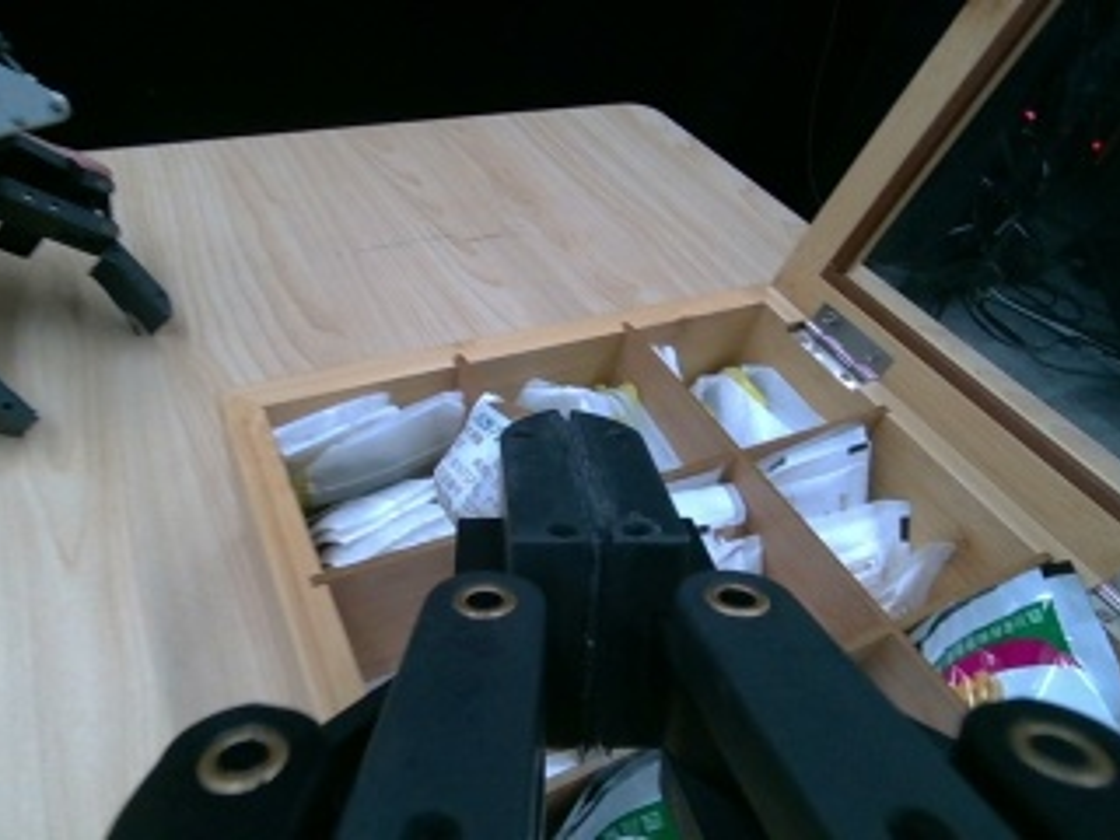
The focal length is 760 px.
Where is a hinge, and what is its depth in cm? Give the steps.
Location: (831, 337)
Endpoints: (814, 319), (876, 380)
Size in pixels = sqrt((876 - 814)**2 + (380 - 319)**2) = 87 px
Real size ~ 3.6 cm
Distance from the camera = focal length * real size / size in pixels = 760 * 3.6 / 87 = 31.4 cm
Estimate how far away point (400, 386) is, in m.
0.255
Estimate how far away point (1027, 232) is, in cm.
26.3
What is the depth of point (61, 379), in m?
0.338
